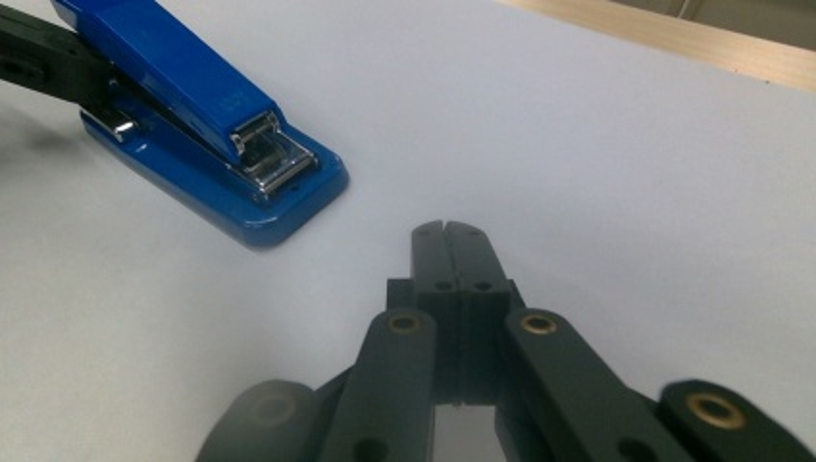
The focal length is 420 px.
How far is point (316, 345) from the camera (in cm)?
12.7
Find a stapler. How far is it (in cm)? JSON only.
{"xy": [206, 116], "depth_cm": 14.0}
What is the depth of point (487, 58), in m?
0.232
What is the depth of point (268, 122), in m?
0.150
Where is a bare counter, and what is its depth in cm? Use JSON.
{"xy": [624, 174], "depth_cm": 17.2}
